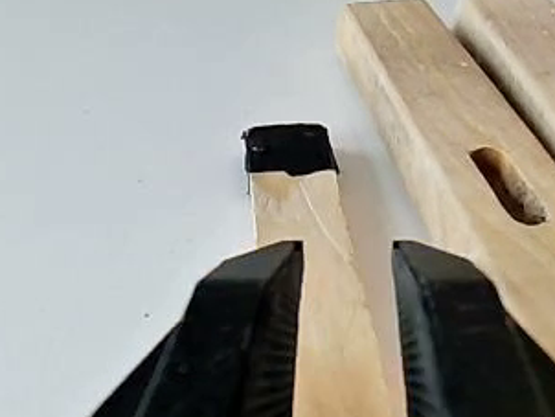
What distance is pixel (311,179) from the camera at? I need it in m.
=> 0.155
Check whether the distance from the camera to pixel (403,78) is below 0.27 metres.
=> Yes.
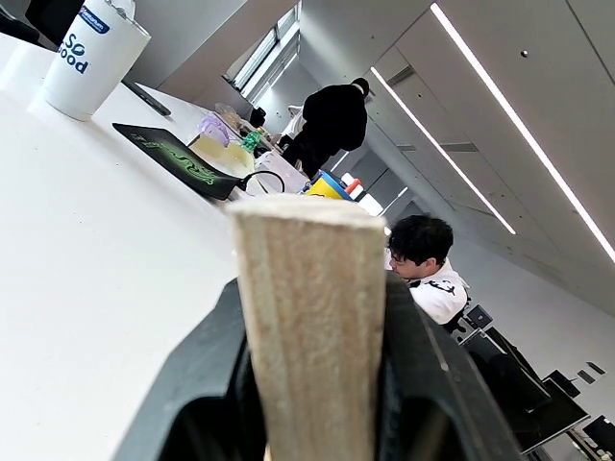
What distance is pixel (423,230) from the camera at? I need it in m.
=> 0.998
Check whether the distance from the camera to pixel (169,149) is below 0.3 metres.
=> No.
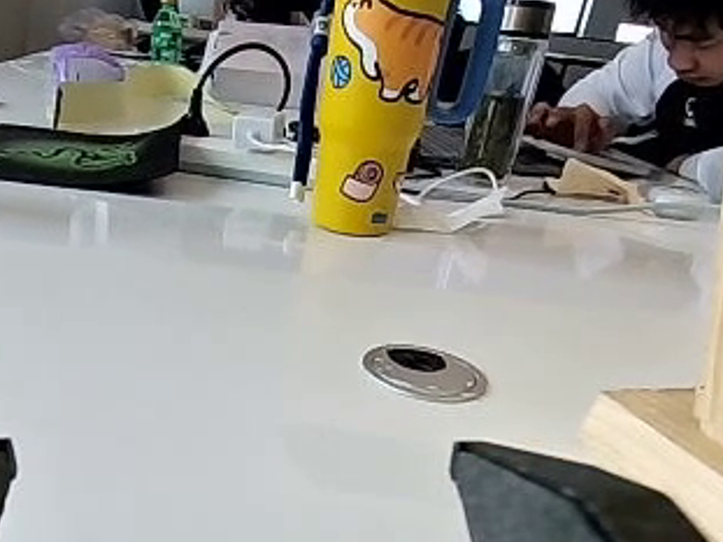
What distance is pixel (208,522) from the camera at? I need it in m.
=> 0.210
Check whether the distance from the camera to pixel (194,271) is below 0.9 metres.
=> Yes.
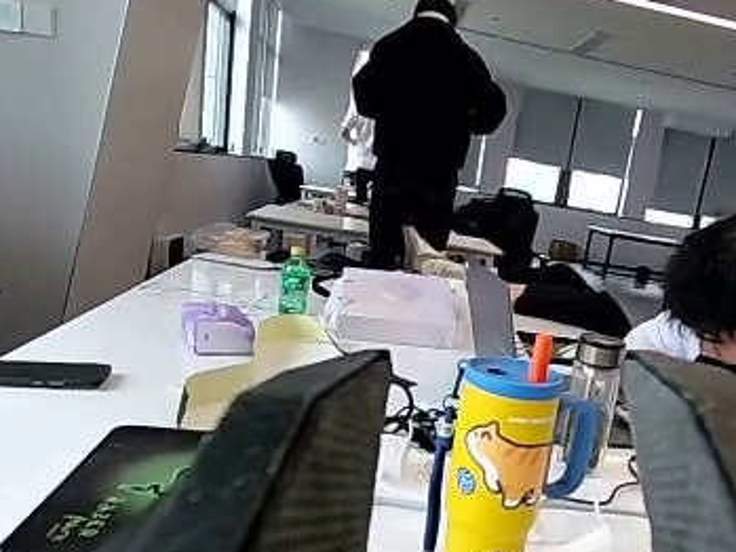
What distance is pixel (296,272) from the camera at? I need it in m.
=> 1.456
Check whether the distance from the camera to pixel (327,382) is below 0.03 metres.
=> No.
